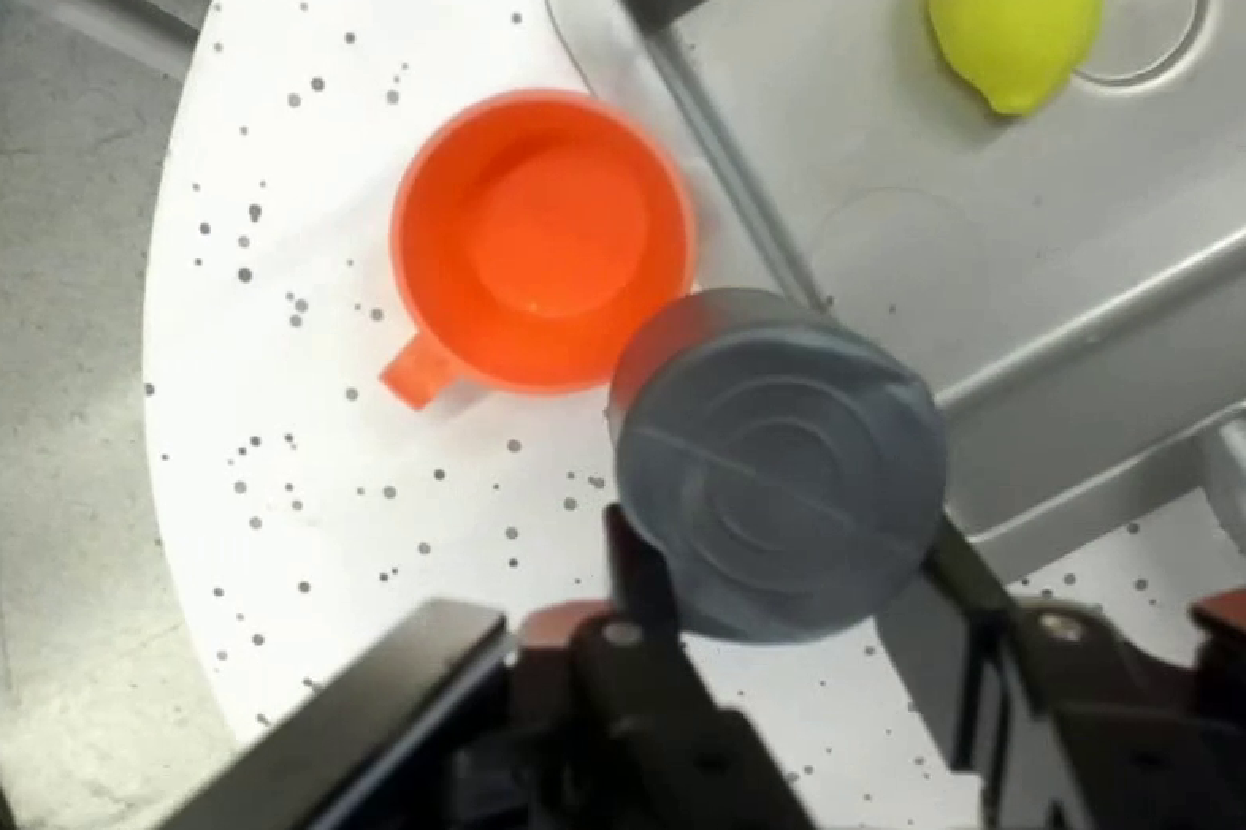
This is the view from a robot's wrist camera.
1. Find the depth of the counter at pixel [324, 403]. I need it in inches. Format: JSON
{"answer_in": 10.7}
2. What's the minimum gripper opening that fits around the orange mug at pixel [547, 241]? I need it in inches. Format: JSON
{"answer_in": 2.5}
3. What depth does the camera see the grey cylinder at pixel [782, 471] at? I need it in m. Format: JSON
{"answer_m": 0.143}
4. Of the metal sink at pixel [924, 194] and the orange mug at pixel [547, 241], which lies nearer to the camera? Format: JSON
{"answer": "orange mug"}
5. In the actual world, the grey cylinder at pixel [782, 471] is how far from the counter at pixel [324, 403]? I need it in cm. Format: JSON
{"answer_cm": 15.6}
